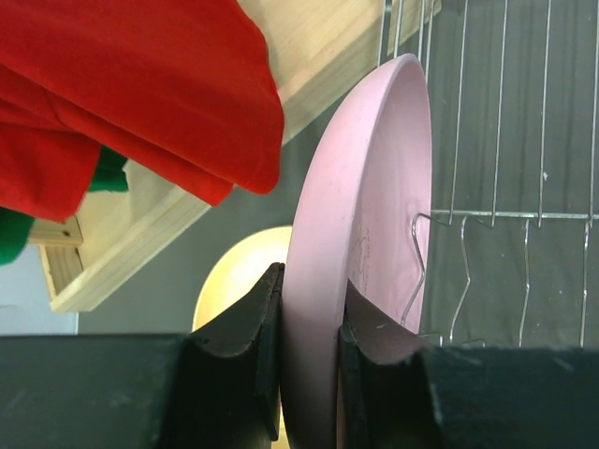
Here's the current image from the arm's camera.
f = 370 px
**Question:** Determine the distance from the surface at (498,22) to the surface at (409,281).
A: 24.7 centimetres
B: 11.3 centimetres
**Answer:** A

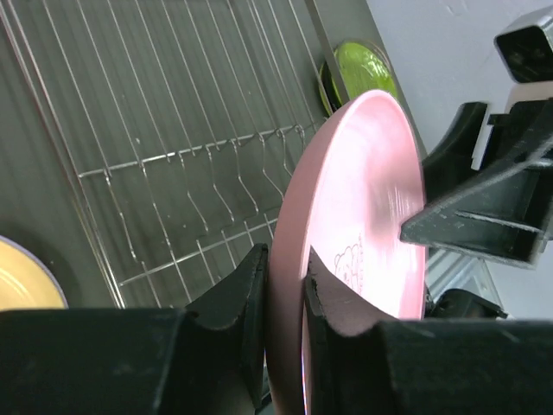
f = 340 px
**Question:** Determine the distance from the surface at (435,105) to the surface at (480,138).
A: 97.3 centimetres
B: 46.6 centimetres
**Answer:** B

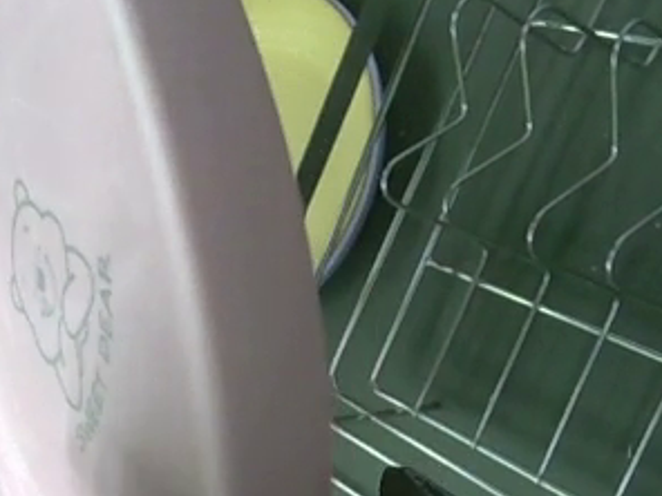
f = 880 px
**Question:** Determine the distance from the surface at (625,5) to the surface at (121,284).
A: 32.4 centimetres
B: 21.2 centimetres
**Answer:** A

